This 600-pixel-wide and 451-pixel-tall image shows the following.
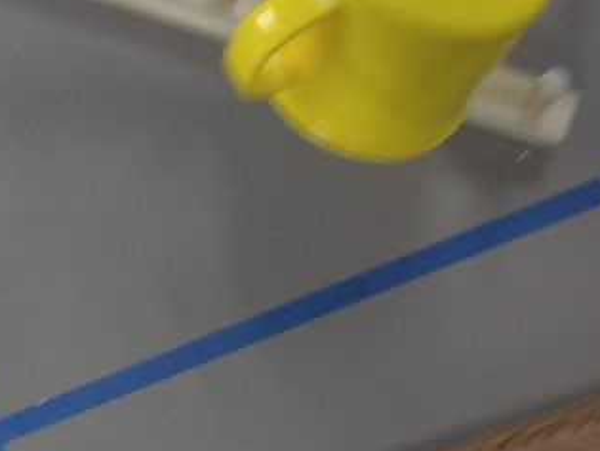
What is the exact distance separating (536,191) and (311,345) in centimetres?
10.3

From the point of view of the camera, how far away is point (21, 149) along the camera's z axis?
0.357 m

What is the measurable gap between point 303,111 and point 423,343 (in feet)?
0.368

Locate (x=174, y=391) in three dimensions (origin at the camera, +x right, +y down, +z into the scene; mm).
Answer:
(-50, 66, 348)

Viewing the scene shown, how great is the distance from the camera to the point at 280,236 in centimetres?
34.6

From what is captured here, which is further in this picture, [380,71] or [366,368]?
[366,368]

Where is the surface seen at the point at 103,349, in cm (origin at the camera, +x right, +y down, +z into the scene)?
(-7.9, 5.0, 35.2)

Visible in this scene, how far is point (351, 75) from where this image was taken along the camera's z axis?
0.253 meters

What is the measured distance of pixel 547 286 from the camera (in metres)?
0.336

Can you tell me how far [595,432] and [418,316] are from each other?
74 millimetres

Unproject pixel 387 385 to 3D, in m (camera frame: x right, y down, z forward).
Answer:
(0.033, 0.061, 0.340)

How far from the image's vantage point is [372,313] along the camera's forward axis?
0.342 meters

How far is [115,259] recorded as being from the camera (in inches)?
13.87

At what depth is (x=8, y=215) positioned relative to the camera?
14.06 inches

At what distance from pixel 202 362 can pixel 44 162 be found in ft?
0.341

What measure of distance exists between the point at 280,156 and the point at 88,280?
0.303ft

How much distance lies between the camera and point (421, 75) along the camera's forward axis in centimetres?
24.5

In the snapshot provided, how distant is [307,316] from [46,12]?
0.537ft

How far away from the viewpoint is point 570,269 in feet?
1.100

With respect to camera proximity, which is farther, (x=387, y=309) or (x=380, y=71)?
(x=387, y=309)
